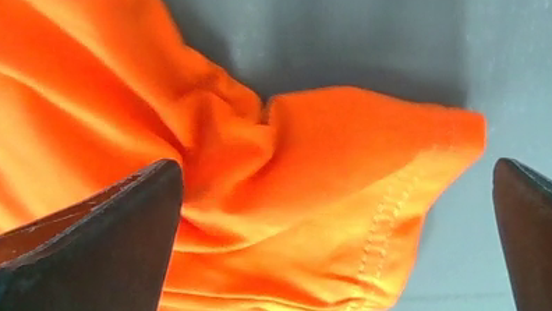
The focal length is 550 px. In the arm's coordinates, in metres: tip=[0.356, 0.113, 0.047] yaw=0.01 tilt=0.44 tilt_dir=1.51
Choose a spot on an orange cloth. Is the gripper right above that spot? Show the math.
Orange cloth: pixel (53, 80)
Going straight down, the gripper lands at: (335, 142)
Offset right in the image: about -0.077 m
Offset up in the image: about 0.022 m
Image right, in the arm's axes = (cos(yaw), sin(yaw)) = (cos(0.01), sin(0.01)) = (1.000, 0.010)
Image up, in the arm's axes = (-sin(yaw), cos(yaw)) = (-0.010, 1.000)
Move = offset right * image right + offset up * image up = -0.077 * (1.000, 0.010) + 0.022 * (-0.010, 1.000) = (-0.077, 0.021) m
New position = tip + move = (0.356, 0.113) + (-0.077, 0.021) = (0.279, 0.134) m
Distance to move = sqrt((-0.077)^2 + 0.021^2) = 0.080 m
Lined up (within 0.02 m)? 0.080 >= 0.02, so no
